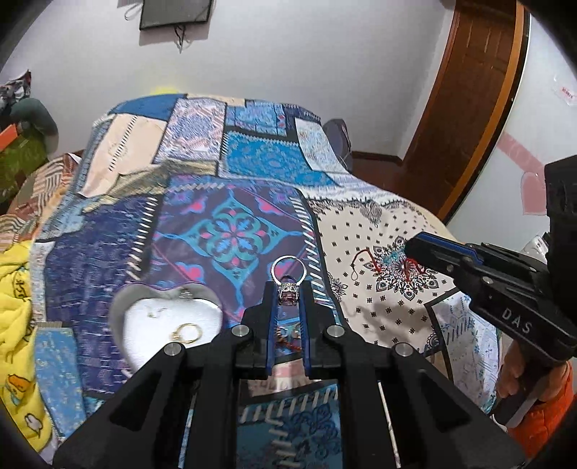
1. Could you figure out which of the point at (x=421, y=217) and the point at (x=307, y=91) is farther away?
Looks like the point at (x=307, y=91).
2. For this image, determine the depth of the point at (x=228, y=352). Use mm. Roughly is fine.
I'd say 67 millimetres.
3. How far away does the point at (x=457, y=213) sit from the point where this was shot, in mm? Roughly is fine.
I'd estimate 984 millimetres.
4. Work out how far the point at (x=241, y=163) is from the camera's viewpoint. Use mm. Roughly is fine.
I'd estimate 487 millimetres.
5. Less than 90 millimetres from the camera: is that where the point at (x=150, y=237) is? Answer yes or no.
no
6. How far does the camera sit from the point at (x=458, y=160), in mm? Roughly is fine.
Roughly 1297 millimetres from the viewpoint.
